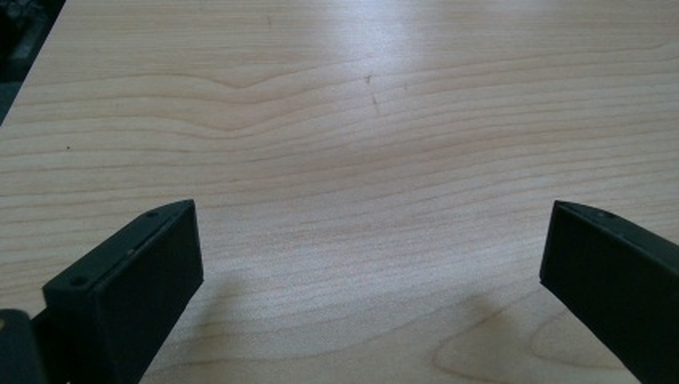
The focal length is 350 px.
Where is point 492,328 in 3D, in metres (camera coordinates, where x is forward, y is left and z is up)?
(0.103, -0.045, -0.041)

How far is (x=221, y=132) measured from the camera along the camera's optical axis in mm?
140

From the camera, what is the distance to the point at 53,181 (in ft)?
0.408

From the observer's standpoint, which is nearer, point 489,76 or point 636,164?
point 636,164

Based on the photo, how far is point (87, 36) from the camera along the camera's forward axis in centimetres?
16.9

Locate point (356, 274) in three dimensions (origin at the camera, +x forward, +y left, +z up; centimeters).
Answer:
(11.0, -0.5, -2.6)

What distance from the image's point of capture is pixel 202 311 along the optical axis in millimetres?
103

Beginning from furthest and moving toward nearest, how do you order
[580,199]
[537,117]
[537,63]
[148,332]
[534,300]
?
[537,63]
[537,117]
[580,199]
[534,300]
[148,332]

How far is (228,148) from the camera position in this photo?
135mm

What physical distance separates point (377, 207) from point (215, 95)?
0.087 metres

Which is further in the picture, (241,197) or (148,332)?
(241,197)

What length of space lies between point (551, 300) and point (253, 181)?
0.107 m

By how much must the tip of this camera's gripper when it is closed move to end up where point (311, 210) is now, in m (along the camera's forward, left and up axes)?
(0.009, 0.019, 0.001)

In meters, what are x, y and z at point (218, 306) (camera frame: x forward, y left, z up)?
(0.104, 0.036, -0.034)

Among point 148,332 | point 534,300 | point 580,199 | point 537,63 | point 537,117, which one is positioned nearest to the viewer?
point 148,332

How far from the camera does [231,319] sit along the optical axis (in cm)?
10.2

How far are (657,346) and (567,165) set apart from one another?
0.299 feet

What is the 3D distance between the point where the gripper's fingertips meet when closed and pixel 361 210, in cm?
1.0

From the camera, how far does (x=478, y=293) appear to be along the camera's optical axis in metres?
0.108

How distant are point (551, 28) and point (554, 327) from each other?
0.163m

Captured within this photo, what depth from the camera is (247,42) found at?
0.171m

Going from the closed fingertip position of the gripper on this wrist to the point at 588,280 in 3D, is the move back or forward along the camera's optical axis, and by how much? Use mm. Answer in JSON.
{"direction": "back", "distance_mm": 39}

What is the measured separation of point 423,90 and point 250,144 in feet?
0.264

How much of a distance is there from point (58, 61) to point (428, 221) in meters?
0.179

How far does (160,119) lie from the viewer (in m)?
0.142

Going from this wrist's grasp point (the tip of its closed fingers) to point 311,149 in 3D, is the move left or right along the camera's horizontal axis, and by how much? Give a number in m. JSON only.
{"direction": "left", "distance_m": 0.021}

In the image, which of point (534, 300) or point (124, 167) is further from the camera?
point (124, 167)
